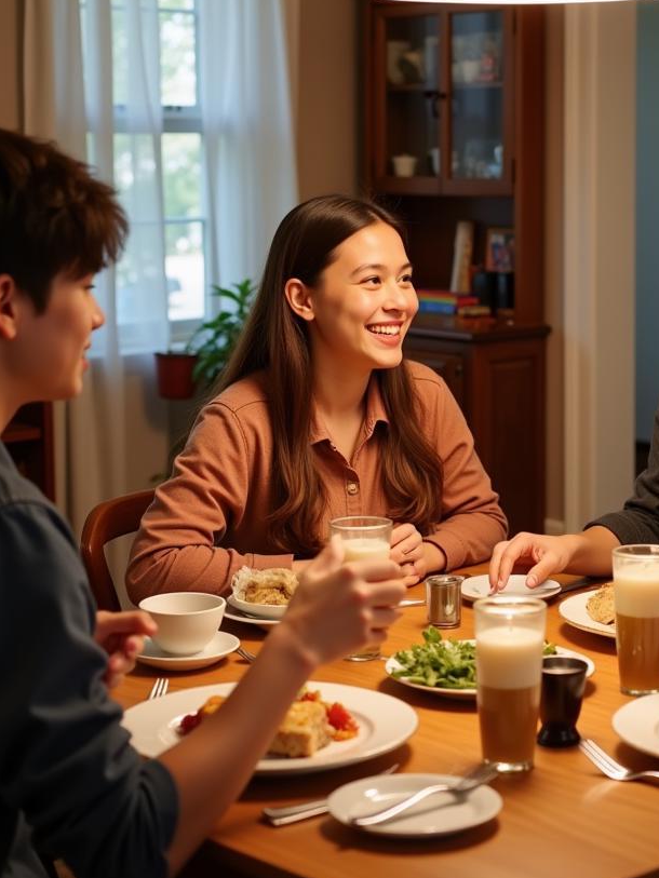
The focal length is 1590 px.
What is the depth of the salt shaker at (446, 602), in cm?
215.2
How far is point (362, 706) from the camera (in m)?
1.713
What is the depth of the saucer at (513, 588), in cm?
229.1
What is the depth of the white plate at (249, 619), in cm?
213.1
